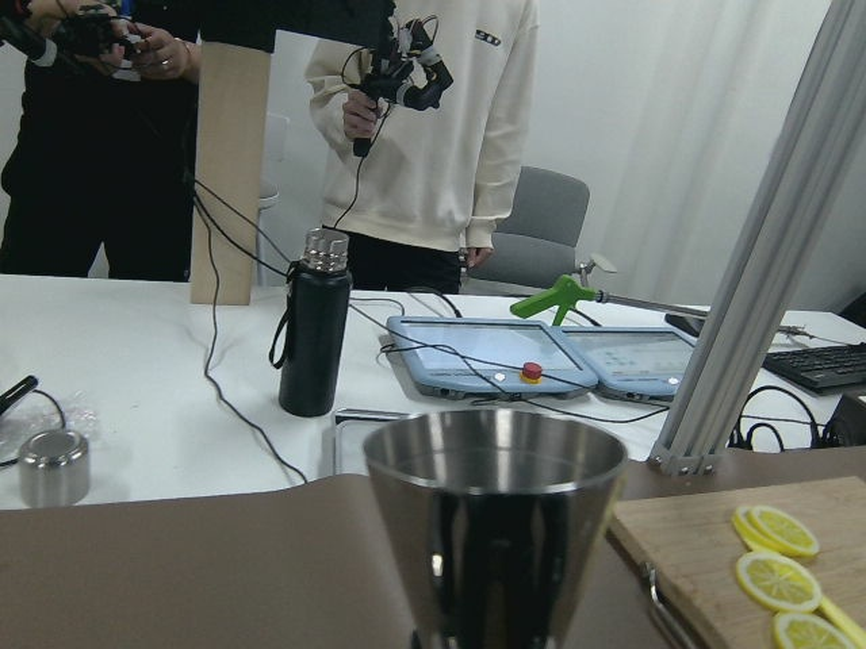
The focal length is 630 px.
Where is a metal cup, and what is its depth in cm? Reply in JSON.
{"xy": [494, 499], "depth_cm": 18.5}
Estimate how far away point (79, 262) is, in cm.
138.5
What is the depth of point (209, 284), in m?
1.016
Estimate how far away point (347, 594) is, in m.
0.416
